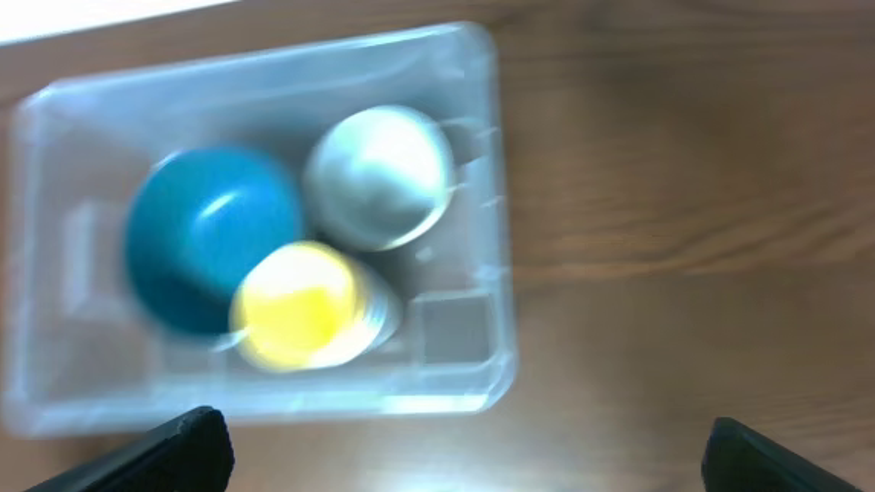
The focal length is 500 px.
Question: From the wrist camera, does the blue bowl seen at [217, 214] show up left or right of the gripper?
Answer: left

Question: What advance is still needed to bring the fingertips level with the blue bowl seen at [217, 214]? I need it in m.
Answer: around 0.369 meters

